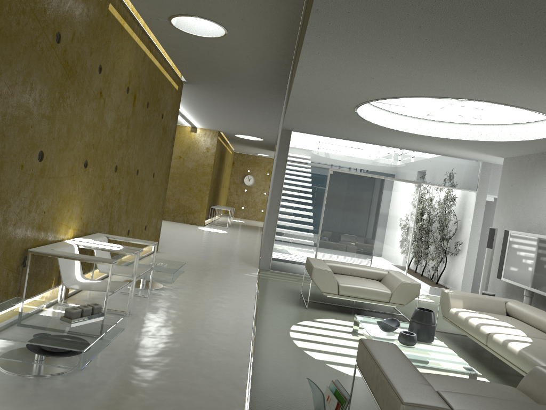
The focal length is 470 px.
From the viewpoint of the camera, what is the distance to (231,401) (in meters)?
3.22

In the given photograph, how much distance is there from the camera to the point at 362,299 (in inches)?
249

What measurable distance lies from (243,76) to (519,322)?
537 centimetres

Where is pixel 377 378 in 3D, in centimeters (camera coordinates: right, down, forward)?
(58, 97, 263)

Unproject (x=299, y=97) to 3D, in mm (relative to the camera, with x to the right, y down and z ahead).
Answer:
(339, -1353, 5956)

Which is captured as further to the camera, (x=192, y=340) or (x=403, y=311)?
(x=403, y=311)

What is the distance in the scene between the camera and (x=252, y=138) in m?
17.1

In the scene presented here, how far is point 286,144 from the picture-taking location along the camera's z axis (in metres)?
9.02

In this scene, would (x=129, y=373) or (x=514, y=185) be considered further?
(x=514, y=185)

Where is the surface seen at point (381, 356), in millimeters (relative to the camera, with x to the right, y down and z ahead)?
(650, 909, 2834)

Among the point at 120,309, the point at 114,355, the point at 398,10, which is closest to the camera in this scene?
the point at 398,10

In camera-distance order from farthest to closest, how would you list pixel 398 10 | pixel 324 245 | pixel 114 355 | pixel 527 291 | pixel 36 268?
pixel 324 245
pixel 527 291
pixel 36 268
pixel 114 355
pixel 398 10

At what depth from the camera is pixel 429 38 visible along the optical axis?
3.34m

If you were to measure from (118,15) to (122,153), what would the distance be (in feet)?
5.60

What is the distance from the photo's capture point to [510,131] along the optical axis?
6599 mm

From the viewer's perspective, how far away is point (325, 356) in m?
4.48

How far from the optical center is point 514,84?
4080 millimetres

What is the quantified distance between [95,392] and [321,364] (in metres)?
2.00

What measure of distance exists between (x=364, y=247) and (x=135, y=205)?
171 inches

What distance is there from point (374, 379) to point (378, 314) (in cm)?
417

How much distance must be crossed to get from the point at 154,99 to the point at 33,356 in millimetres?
5017

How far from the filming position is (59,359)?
119 inches
